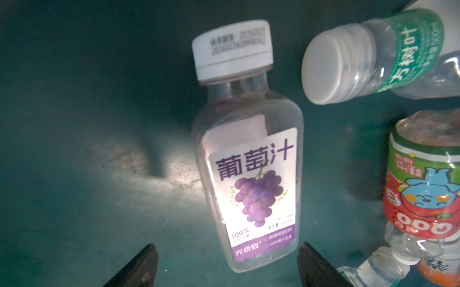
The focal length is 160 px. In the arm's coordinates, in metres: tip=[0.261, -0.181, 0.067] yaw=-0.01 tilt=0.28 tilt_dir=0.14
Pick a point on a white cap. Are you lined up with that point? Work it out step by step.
White cap: pixel (232, 50)
Where the gripper would land: (222, 223)
Gap right in the image ~ 0.006 m
Gap up in the image ~ 0.093 m
Image right, in the arm's axes = (cos(yaw), sin(yaw)) = (cos(-0.01), sin(-0.01)) = (1.000, -0.010)
Image up, in the arm's axes = (-sin(yaw), cos(yaw)) = (0.010, 1.000)
Move = gap right * image right + gap up * image up = 0.006 * (1.000, -0.010) + 0.093 * (0.010, 1.000) = (0.007, 0.093) m
Target = tip + move = (0.261, -0.181) + (0.007, 0.093) = (0.268, -0.088) m
Distance to move = sqrt(0.007**2 + 0.093**2) = 0.093 m
Lined up (within 0.02 m)? 0.093 >= 0.02, so no
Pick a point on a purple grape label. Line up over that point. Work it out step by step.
Purple grape label: pixel (253, 168)
Where the gripper would land: (222, 223)
Gap right in the image ~ 0.018 m
Gap up in the image ~ 0.037 m
Image right, in the arm's axes = (cos(yaw), sin(yaw)) = (cos(-0.01), sin(-0.01)) = (1.000, -0.010)
Image up, in the arm's axes = (-sin(yaw), cos(yaw)) = (0.010, 1.000)
Move = gap right * image right + gap up * image up = 0.018 * (1.000, -0.010) + 0.037 * (0.010, 1.000) = (0.018, 0.037) m
Target = tip + move = (0.261, -0.181) + (0.018, 0.037) = (0.279, -0.144) m
Distance to move = sqrt(0.018**2 + 0.037**2) = 0.041 m
Lined up already (within 0.02 m)? 0.041 >= 0.02, so no
